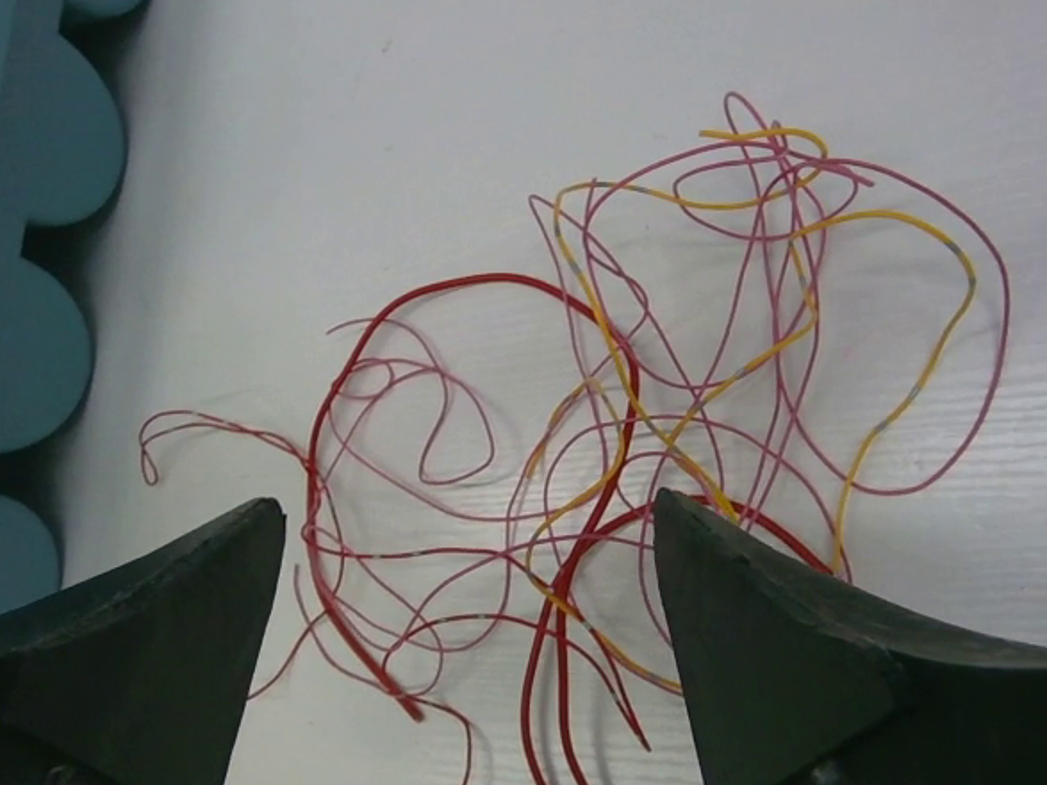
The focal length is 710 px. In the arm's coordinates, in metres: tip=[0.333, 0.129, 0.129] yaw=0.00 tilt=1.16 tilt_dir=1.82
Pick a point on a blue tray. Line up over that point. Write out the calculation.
Blue tray: pixel (20, 147)
Spot straight below the gripper: (630, 535)
Offset right in the picture ≈ -0.264 m
Offset up in the picture ≈ 0.190 m
Picture right, in the arm's axes = (cos(yaw), sin(yaw)) = (cos(0.00), sin(0.00)) = (1.000, 0.000)
Picture up, in the arm's axes = (-sin(yaw), cos(yaw)) = (0.000, 1.000)
Move = offset right × picture right + offset up × picture up = -0.264 × (1.000, 0.000) + 0.190 × (0.000, 1.000) = (-0.264, 0.190) m
New position = tip + move = (0.333, 0.129) + (-0.264, 0.190) = (0.069, 0.319) m
Length of the move = √((-0.264)² + 0.190²) = 0.325 m
Lined up already (within 0.02 m)? 0.325 ≥ 0.02, so no
